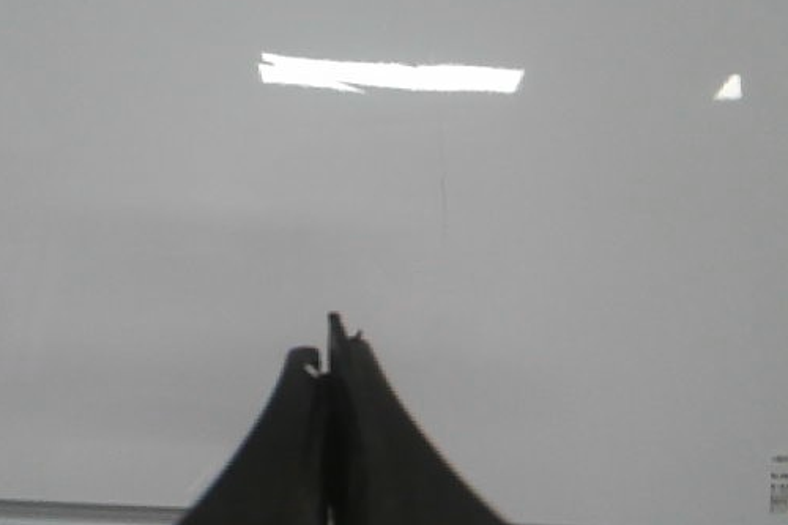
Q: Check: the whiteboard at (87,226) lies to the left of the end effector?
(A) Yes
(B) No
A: A
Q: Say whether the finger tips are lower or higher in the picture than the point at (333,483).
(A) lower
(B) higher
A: B
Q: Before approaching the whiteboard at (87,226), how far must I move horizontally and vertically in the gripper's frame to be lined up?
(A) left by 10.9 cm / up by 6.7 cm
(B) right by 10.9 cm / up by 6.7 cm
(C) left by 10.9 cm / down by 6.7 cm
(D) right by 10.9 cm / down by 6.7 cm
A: C
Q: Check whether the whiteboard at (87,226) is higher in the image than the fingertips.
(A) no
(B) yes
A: B
